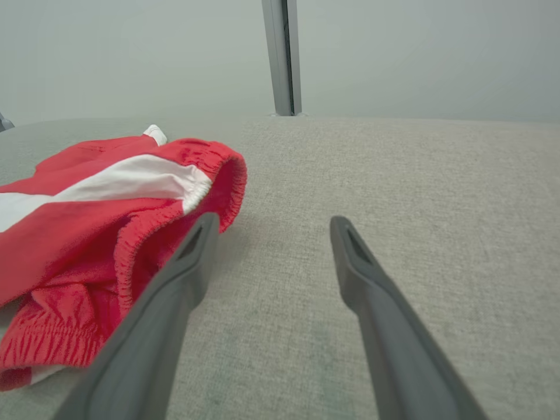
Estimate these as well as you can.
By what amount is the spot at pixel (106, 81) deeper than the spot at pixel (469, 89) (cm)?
Around 19.5 centimeters, I think.
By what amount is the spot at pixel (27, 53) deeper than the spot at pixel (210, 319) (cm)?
Around 56.8 centimeters, I think.
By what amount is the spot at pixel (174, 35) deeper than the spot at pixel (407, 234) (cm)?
Around 42.7 centimeters, I think.
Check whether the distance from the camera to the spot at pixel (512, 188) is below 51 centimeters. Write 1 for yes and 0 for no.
1
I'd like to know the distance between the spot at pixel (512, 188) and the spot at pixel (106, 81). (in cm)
Close to 87.9 centimeters.
